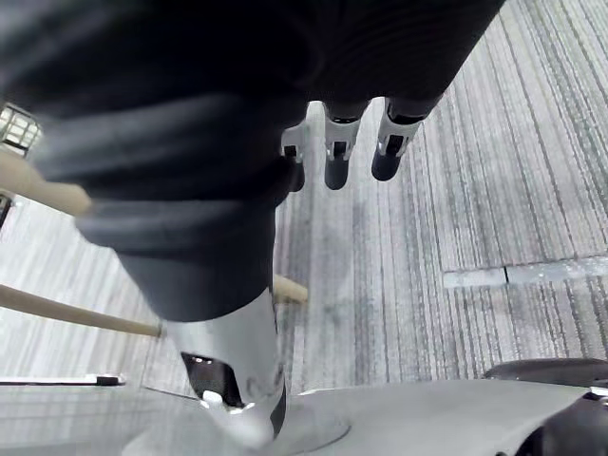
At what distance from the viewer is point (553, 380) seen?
238mm

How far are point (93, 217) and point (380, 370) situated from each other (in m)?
0.356

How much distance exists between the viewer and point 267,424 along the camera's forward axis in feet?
0.241

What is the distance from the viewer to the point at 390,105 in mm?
127

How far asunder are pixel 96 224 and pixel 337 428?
0.432 ft

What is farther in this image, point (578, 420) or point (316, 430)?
point (578, 420)

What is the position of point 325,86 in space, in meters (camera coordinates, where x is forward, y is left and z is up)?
(0.081, -0.008, 0.043)

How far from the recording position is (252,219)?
5.2 centimetres

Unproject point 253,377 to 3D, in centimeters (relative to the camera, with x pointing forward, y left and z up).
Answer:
(6.5, 1.0, -3.2)

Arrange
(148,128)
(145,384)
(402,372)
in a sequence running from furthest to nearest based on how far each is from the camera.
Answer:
1. (145,384)
2. (402,372)
3. (148,128)

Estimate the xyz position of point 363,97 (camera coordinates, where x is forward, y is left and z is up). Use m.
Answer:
(0.092, -0.022, 0.045)

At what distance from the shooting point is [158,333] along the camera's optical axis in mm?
681

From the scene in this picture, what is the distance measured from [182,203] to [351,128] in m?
0.128

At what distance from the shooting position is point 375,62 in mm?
74

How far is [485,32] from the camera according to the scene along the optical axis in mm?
402

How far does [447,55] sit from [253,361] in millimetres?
93

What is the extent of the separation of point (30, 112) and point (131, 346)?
2.709ft

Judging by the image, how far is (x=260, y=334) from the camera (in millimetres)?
64

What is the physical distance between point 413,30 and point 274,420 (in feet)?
0.331

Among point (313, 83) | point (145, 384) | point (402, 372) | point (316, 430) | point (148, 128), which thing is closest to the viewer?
point (148, 128)

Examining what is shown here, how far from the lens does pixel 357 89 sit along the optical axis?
0.086m

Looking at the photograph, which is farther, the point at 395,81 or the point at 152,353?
the point at 152,353

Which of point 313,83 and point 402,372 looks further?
point 402,372
